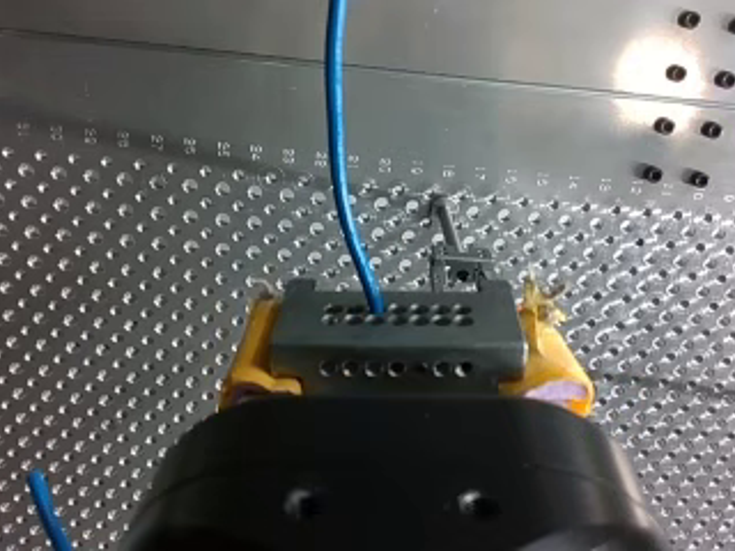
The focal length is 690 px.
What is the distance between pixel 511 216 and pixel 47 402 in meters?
0.348

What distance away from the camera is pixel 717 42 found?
0.397 m

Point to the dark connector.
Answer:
[387, 334]

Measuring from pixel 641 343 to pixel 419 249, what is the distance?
17.0 cm

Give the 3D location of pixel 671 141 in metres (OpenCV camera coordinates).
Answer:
(0.187, -0.083, 0.418)

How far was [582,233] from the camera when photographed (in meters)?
0.442

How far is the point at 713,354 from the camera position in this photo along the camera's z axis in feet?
1.546

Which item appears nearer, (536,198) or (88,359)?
(536,198)

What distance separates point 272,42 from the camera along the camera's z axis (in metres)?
0.404

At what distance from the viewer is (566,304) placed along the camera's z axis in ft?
1.511

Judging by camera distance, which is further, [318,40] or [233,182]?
[233,182]

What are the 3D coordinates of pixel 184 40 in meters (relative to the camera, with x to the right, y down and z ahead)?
(-0.105, -0.136, 0.405)

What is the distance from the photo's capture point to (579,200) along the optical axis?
1.422 feet

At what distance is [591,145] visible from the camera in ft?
1.381

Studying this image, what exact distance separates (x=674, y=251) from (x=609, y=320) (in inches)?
2.41

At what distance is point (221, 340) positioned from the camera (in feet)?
1.557

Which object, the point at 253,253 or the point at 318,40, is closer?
the point at 318,40

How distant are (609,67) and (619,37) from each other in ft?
0.055
